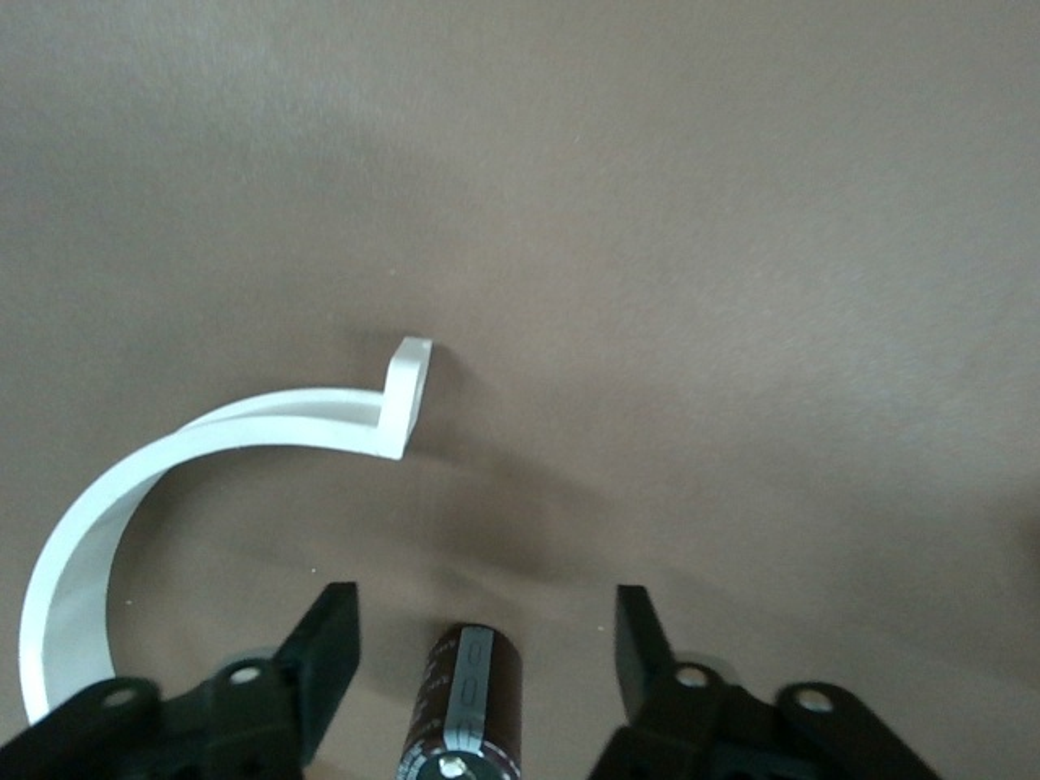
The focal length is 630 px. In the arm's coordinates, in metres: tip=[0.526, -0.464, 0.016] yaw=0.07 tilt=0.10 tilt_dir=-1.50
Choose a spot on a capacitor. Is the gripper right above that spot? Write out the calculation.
Capacitor: pixel (463, 732)
Spot straight below the gripper: (489, 597)
Offset right in the image ≈ -0.005 m
Offset up in the image ≈ -0.013 m
Image right, in the arm's axes = (cos(yaw), sin(yaw)) = (cos(0.07), sin(0.07)) = (0.998, 0.070)
Image up, in the arm's axes = (-sin(yaw), cos(yaw)) = (-0.070, 0.998)
Move = offset right × image right + offset up × image up = -0.005 × (0.998, 0.070) + (-0.013) × (-0.070, 0.998) = (-0.004, -0.013) m
Goal = tip + move = (0.526, -0.464) + (-0.004, -0.013) = (0.522, -0.477) m
Length of the move = √((-0.004)² + (-0.013)²) = 0.014 m
Lined up (within 0.02 m)? 0.014 < 0.02, so yes
